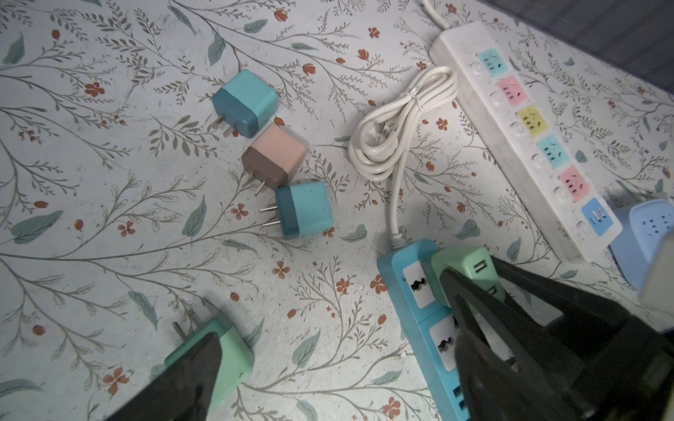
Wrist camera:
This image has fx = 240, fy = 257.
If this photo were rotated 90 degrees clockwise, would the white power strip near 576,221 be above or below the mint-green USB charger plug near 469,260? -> below
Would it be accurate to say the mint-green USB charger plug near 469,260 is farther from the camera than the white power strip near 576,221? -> no
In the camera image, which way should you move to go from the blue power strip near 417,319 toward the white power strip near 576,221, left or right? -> right
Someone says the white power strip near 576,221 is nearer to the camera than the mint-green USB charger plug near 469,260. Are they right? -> no
